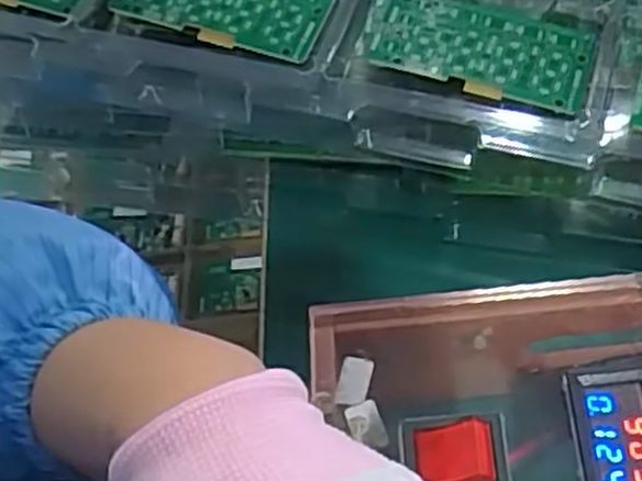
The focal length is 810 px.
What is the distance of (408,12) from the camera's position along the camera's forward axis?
1.205ft

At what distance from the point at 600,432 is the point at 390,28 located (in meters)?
0.205

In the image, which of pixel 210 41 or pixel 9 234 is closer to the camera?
pixel 9 234

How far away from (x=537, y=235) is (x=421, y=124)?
0.267ft

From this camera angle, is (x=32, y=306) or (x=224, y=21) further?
(x=224, y=21)

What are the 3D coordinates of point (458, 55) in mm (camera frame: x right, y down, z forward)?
(62, -82, 354)

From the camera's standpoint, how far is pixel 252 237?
2.357 ft

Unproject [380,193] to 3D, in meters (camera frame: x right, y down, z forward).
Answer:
(0.030, -0.023, 0.394)

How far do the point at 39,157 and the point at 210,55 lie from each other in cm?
12.8

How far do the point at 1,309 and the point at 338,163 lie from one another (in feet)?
0.591

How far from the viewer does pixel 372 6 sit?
38.9 centimetres

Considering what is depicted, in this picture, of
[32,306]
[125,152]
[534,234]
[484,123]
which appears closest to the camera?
[32,306]

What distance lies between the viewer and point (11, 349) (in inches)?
10.72

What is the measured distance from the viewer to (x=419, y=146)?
1.136 feet

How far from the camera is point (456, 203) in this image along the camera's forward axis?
15.25 inches

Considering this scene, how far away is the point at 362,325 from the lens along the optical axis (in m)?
0.279

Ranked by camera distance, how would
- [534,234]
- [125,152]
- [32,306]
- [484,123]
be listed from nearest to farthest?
[32,306] → [484,123] → [534,234] → [125,152]

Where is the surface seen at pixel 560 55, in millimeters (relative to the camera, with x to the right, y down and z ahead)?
(107, -83, 351)

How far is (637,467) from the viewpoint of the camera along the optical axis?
0.234 metres

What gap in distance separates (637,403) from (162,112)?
0.837 feet

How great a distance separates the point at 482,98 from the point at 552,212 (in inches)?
2.64

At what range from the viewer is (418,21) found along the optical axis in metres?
0.365

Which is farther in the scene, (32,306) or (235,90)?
(235,90)
